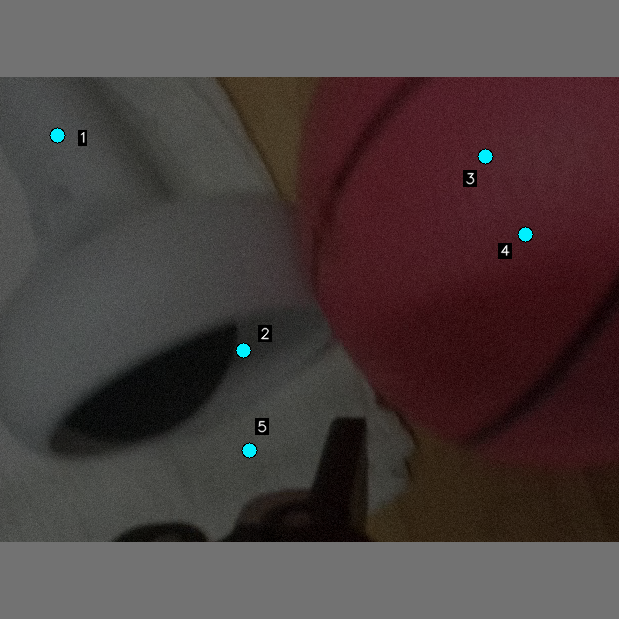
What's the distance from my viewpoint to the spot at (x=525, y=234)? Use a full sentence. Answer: The camera sees the spot at (x=525, y=234) at a depth of 0.130 meters.
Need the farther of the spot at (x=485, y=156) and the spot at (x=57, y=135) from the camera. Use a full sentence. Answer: When the spot at (x=485, y=156) and the spot at (x=57, y=135) are compared by camera distance, the farther is the spot at (x=57, y=135).
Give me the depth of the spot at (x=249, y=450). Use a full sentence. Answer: The camera is separated from the spot at (x=249, y=450) by 0.257 meters.
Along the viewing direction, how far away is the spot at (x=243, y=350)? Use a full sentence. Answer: The range from the camera to the spot at (x=243, y=350) is 0.248 meters.
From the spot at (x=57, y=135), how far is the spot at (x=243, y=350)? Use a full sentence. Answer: The Euclidean distance from the spot at (x=57, y=135) to the spot at (x=243, y=350) measures 0.085 meters.
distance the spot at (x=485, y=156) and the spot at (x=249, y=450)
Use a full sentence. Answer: The distance from the spot at (x=485, y=156) to the spot at (x=249, y=450) is 0.157 meters.
